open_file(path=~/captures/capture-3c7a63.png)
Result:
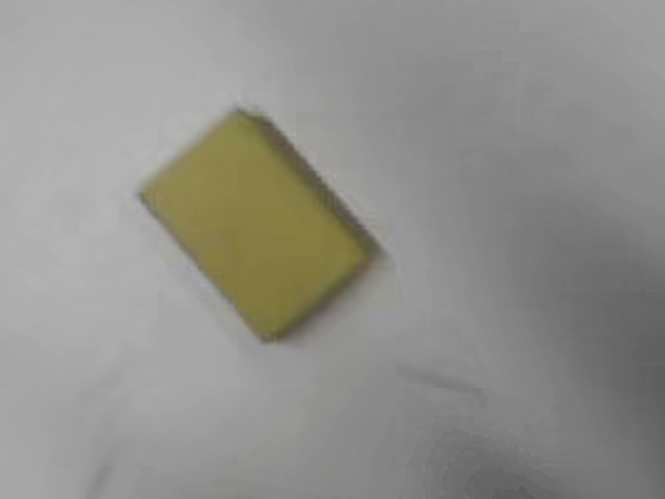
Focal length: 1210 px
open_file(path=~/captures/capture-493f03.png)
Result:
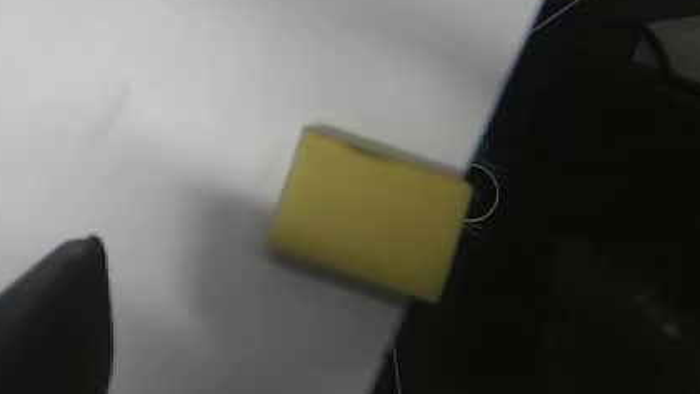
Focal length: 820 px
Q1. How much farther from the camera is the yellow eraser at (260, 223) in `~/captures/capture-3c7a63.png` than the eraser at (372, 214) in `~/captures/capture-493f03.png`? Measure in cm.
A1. 4.4 cm.

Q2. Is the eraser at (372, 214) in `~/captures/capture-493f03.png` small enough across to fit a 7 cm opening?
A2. Yep.

